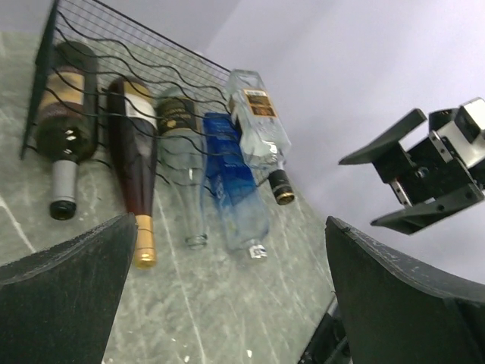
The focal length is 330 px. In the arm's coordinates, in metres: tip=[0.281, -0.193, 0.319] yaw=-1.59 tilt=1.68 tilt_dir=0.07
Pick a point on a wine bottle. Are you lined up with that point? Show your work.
Wine bottle: at (66, 121)
Spot straight below the gripper: below the image
Error right in the image: about -0.111 m
Error up in the image: about 0.252 m
Image right, in the arm's axes = (cos(yaw), sin(yaw)) = (cos(-1.59), sin(-1.59)) = (-0.019, -1.000)
Image up, in the arm's axes = (-sin(yaw), cos(yaw)) = (1.000, -0.019)
Move = error right * image right + error up * image up = -0.111 * (-0.019, -1.000) + 0.252 * (1.000, -0.019) = (0.254, 0.106) m
Goal = tip + move = (0.281, -0.193) + (0.254, 0.106) = (0.535, -0.087) m
Distance to move = sqrt(0.254^2 + 0.106^2) = 0.275 m
Lined up (within 0.02 m)? 0.275 >= 0.02, so no
